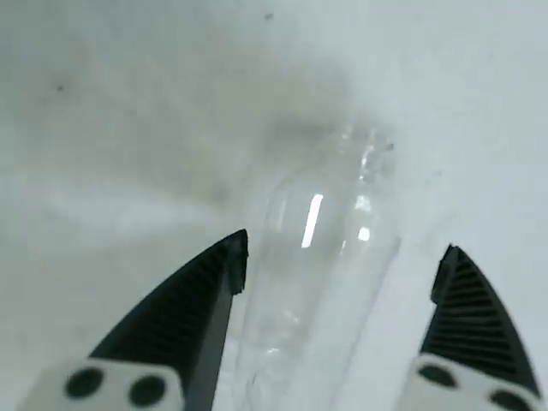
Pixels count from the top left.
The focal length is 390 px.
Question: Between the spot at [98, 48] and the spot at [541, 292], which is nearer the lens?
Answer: It looks like the spot at [98, 48] is nearer.

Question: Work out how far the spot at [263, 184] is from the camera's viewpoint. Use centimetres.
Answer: 12.9 cm or so.

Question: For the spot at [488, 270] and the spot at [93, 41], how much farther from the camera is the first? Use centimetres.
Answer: Looks like 5.1 cm.

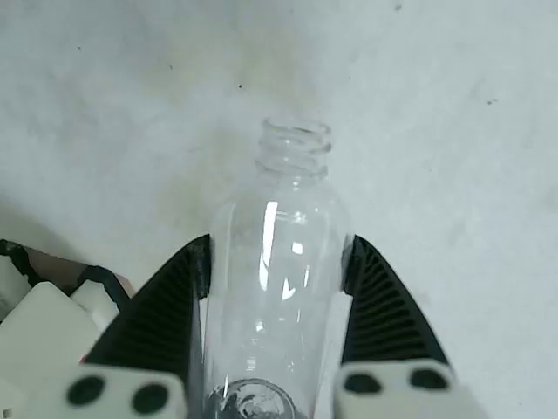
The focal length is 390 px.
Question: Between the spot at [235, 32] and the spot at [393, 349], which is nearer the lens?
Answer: It looks like the spot at [393, 349] is nearer.

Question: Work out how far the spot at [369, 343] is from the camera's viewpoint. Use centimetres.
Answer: 9.1 cm or so.

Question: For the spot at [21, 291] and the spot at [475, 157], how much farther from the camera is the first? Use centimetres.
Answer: Looks like 7.2 cm.

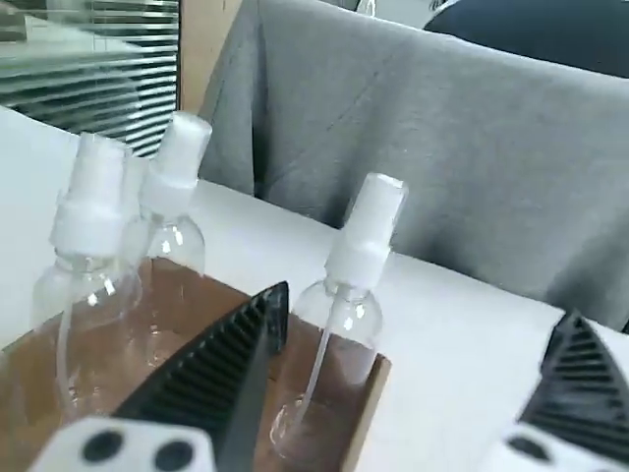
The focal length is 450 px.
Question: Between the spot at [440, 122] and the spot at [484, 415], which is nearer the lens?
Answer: It looks like the spot at [484, 415] is nearer.

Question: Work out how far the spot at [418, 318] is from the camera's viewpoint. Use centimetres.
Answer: 35.7 cm or so.

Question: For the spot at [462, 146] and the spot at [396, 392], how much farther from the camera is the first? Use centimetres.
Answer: Looks like 7.8 cm.

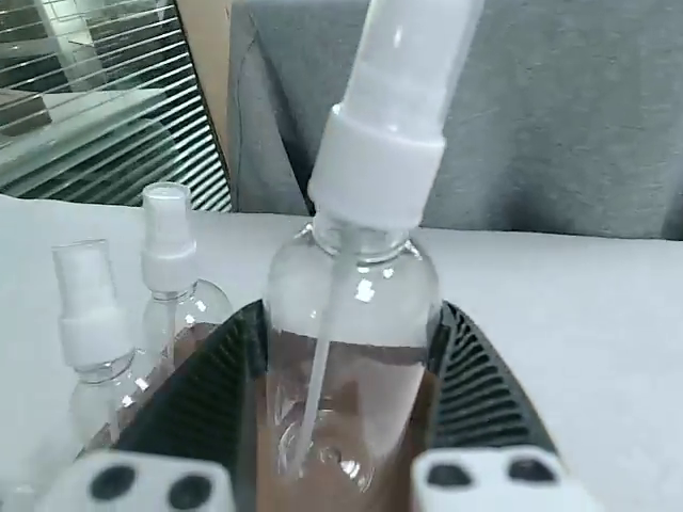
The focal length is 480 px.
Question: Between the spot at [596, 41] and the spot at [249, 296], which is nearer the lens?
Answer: It looks like the spot at [596, 41] is nearer.

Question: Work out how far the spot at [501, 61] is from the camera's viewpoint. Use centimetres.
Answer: 33.4 cm or so.

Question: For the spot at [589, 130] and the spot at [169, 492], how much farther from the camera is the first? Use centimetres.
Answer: Looks like 28.0 cm.

